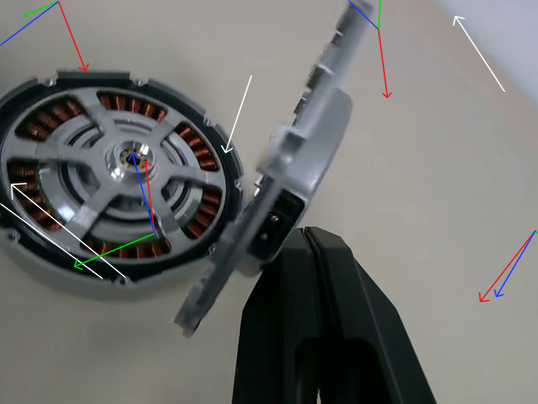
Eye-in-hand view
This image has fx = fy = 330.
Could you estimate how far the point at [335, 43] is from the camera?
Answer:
~2.8 inches
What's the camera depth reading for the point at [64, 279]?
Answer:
~4.8 inches
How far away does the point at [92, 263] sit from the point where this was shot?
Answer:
~4.6 inches
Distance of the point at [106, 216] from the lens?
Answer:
~4.8 inches
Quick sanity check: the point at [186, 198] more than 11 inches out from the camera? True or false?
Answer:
false
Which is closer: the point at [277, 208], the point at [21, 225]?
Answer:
the point at [277, 208]
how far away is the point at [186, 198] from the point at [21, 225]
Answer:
~2.3 inches
